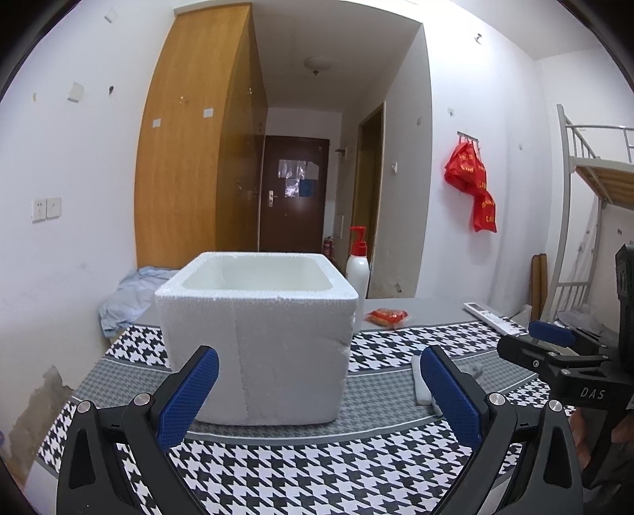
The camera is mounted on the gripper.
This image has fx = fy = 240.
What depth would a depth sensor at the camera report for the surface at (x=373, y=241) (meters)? ~2.33 metres
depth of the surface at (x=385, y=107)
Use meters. ~1.82 metres
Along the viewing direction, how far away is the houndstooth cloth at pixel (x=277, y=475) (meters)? ~0.17 metres
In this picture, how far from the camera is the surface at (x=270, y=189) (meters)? ~3.64 metres
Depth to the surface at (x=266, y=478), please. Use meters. ~0.17 metres
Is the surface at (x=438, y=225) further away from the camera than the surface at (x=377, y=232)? nope
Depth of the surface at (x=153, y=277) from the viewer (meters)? ~1.23 metres
